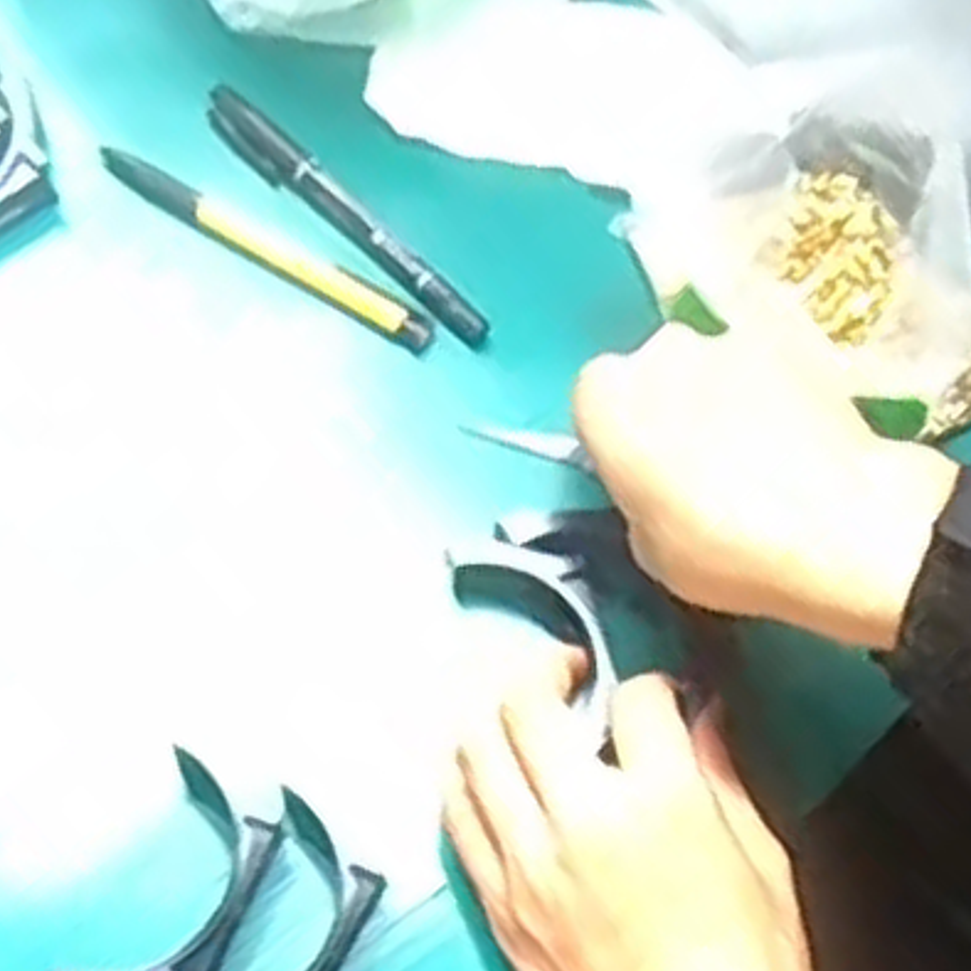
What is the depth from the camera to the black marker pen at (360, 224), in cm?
56.7
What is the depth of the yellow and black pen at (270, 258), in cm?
56.3
